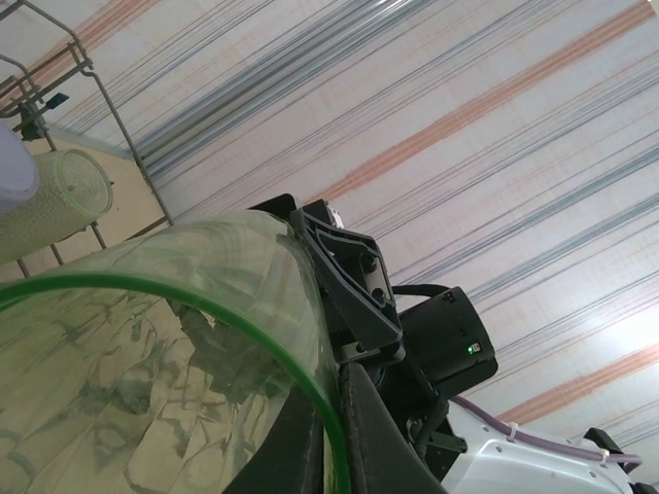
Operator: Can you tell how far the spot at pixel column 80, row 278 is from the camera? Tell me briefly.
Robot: Estimated at 2.8 inches.
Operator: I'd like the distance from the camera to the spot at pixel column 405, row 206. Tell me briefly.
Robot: Close to 29.7 inches.
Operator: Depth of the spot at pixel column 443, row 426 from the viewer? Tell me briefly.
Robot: Roughly 12.8 inches.
